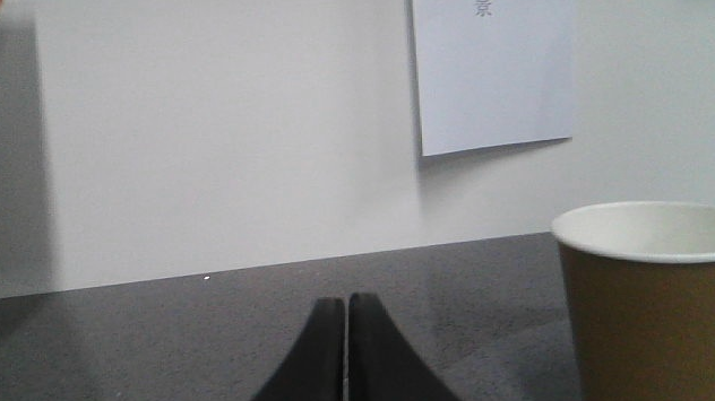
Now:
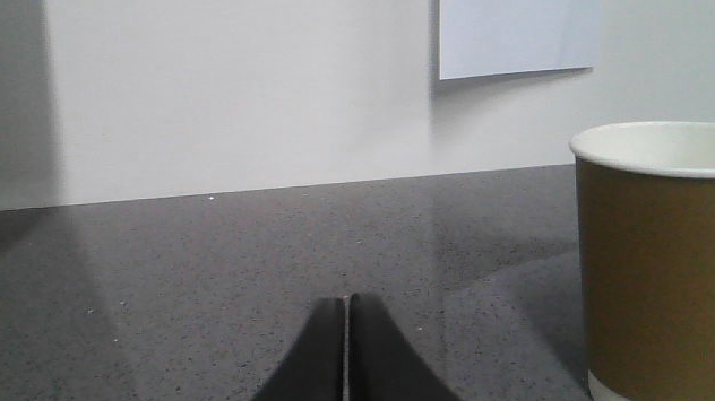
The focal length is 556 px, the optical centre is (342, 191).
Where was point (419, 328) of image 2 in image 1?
out of view
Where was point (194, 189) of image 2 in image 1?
[189, 269]
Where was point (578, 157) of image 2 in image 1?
[560, 242]
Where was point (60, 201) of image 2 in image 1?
[55, 287]
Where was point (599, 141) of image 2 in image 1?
[579, 224]
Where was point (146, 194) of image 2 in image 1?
[142, 276]
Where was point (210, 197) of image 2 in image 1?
[206, 276]
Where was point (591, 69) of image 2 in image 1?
[570, 139]
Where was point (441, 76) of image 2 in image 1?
[425, 152]
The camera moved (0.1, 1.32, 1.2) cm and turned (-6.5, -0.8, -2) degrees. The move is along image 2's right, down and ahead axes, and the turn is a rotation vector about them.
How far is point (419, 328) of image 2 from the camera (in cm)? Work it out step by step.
In image 1: out of view, so can't triangulate
Estimated depth ≈ 34.8 cm
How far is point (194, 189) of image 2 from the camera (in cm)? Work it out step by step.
In image 1: (189, 269)
Lens distortion: small
Corrected for the turn = (189, 269) rotated by (6.5, 0.8, 2) degrees = (197, 200)
Parallax in y = 200 - 189 = 11 px
Pixels from centre = 200 - 191 = 9 px
Depth = (focal length * move down - pixels from centre * move ahead) / parallax = (556 * 1.32 - 9 * 1.2) / 11 = (733.92 - 10.8) / 11 = 723.12 / 11 = 65.7 cm
